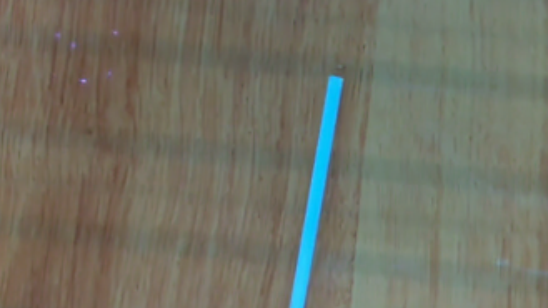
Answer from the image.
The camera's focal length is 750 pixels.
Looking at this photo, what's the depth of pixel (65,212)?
13.1 inches

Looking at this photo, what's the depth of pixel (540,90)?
11.6 inches

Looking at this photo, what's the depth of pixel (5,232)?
13.3 inches

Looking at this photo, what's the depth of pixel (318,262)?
12.5 inches

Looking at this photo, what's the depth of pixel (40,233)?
13.2 inches

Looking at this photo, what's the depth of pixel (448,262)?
12.1 inches

